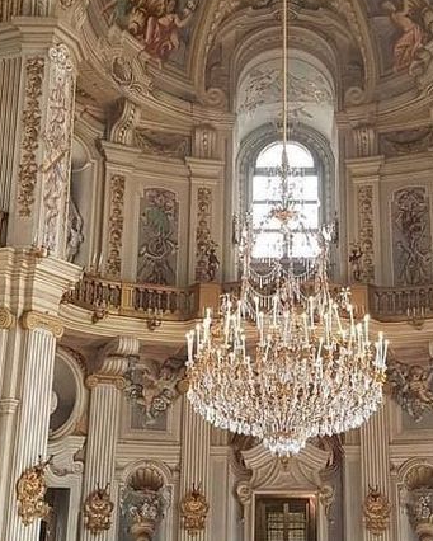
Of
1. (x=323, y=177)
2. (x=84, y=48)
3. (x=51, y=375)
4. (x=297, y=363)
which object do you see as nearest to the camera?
(x=297, y=363)

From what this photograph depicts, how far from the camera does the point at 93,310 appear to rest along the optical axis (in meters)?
17.3

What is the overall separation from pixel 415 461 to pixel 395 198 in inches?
224

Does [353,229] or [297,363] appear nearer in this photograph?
[297,363]

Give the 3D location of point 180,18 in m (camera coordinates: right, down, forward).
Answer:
(-0.78, -5.61, 20.46)

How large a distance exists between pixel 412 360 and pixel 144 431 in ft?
18.5

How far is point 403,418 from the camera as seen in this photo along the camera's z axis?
18490 mm

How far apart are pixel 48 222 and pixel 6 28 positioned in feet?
11.7

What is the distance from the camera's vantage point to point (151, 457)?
60.8 ft

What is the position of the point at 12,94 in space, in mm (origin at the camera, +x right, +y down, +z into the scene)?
(-3409, -2942, 15531)

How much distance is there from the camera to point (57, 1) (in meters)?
15.9

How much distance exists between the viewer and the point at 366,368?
36.2 ft

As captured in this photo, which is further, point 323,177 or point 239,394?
point 323,177

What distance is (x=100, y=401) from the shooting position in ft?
60.0

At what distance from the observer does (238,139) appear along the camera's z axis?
21821 millimetres

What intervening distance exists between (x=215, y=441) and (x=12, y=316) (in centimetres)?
629

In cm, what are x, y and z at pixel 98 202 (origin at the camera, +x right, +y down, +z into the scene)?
(-249, -144, 1955)

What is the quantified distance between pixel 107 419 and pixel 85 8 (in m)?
7.86

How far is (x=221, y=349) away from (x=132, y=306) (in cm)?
714

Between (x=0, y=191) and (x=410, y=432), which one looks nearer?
(x=0, y=191)

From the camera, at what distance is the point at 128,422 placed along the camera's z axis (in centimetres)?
1863

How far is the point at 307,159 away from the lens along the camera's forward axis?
22076 mm

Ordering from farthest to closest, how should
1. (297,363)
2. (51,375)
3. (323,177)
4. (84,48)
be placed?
(323,177) > (84,48) > (51,375) > (297,363)
